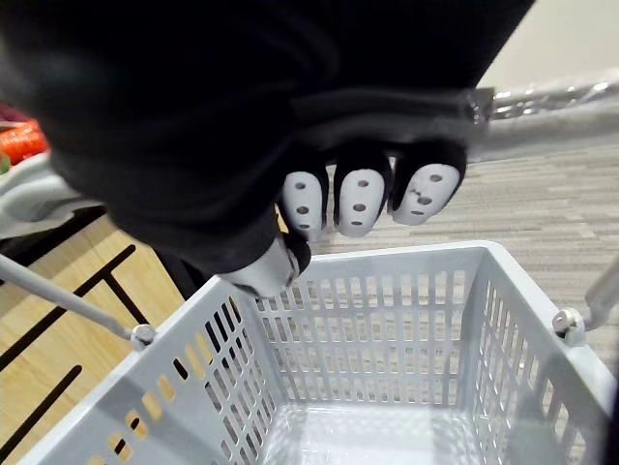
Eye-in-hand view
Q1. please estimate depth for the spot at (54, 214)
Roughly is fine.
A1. The spot at (54, 214) sits about 86 millimetres away.

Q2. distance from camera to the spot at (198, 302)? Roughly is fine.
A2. 245 millimetres from the camera.

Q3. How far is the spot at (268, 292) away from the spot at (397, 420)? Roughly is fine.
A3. Somewhere around 293 millimetres.

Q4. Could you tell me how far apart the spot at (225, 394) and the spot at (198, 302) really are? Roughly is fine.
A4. Just about 92 millimetres.

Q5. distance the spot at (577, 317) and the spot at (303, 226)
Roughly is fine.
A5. Close to 130 millimetres.

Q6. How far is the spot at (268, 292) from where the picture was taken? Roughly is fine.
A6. The depth is 105 millimetres.

